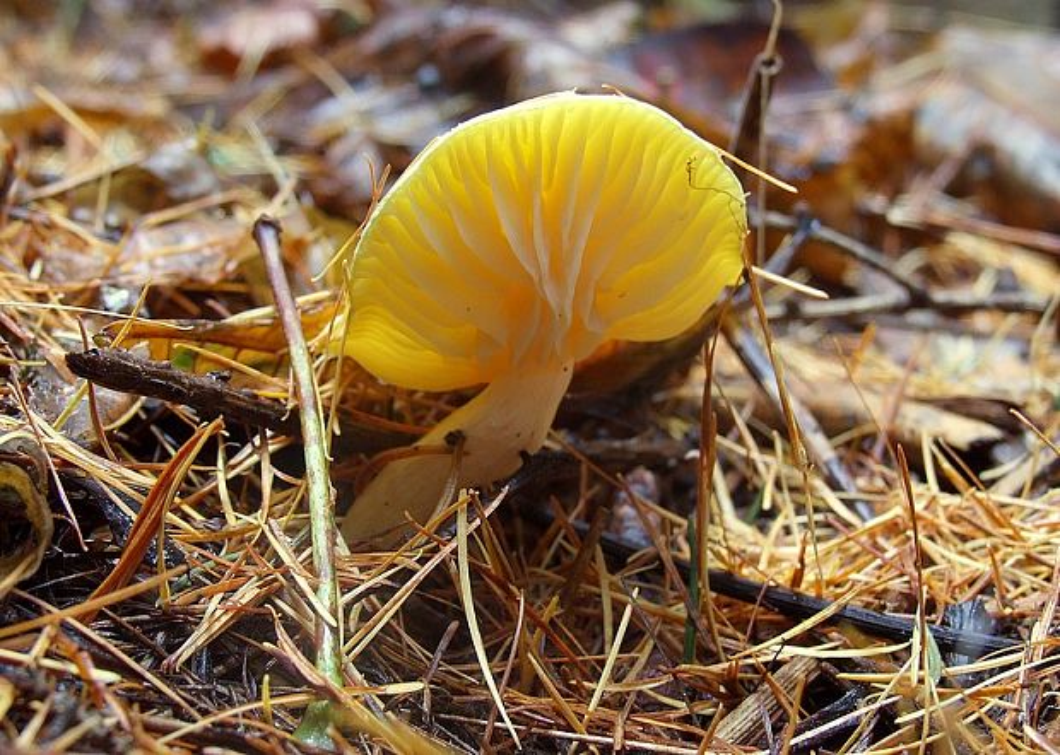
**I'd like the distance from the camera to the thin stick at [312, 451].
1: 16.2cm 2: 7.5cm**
1

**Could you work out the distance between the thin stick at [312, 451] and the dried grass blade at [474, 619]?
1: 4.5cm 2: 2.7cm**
2

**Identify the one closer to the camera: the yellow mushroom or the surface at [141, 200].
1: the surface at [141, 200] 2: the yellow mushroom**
2

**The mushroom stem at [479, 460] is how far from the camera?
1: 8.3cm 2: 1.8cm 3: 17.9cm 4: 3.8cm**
3

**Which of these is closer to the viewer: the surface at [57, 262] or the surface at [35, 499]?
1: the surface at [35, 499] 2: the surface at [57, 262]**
1

